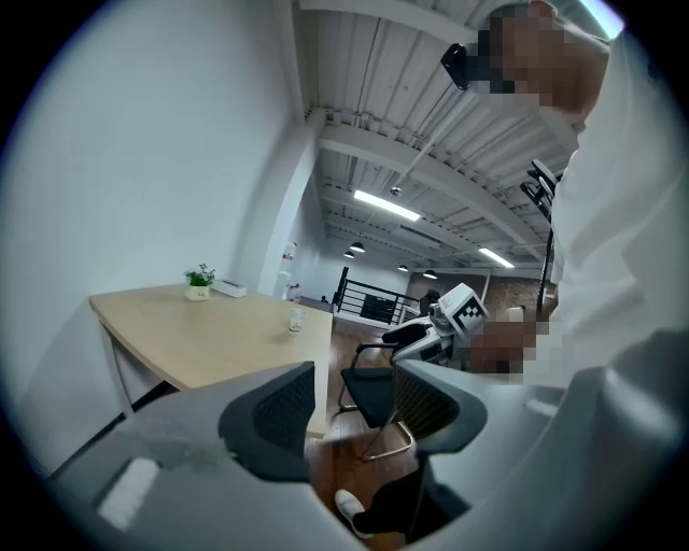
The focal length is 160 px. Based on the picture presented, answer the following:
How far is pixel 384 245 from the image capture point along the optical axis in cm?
436.7

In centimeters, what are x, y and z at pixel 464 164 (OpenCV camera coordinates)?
(163.3, -156.0, 168.4)

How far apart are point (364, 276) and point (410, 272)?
4.480 ft

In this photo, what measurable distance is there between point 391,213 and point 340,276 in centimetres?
203.0

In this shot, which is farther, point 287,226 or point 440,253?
point 440,253

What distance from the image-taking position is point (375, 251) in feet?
14.262

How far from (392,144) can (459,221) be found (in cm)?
231.9

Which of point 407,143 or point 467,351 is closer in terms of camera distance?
point 467,351

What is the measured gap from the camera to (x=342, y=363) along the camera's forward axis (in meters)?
1.863

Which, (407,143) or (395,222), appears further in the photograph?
(395,222)

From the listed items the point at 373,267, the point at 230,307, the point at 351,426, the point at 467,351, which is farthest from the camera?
the point at 373,267

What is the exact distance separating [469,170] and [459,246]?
7.771 feet

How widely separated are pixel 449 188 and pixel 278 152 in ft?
7.132

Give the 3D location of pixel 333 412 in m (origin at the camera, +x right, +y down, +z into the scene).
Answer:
(-0.104, 1.077, 1.059)

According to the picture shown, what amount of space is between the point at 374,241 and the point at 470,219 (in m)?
2.413

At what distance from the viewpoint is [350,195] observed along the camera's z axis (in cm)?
348.8

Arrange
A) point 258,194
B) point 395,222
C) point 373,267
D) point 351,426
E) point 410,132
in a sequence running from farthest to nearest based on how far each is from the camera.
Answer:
point 373,267, point 395,222, point 410,132, point 258,194, point 351,426

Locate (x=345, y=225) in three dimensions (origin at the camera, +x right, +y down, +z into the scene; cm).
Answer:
(-3.6, -139.2, 429.4)

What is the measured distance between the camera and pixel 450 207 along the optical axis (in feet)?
8.921

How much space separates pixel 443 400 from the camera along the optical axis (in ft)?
0.194

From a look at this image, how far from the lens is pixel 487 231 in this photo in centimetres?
292.7

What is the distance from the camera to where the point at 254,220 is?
4.551ft

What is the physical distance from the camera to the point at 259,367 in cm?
41.0
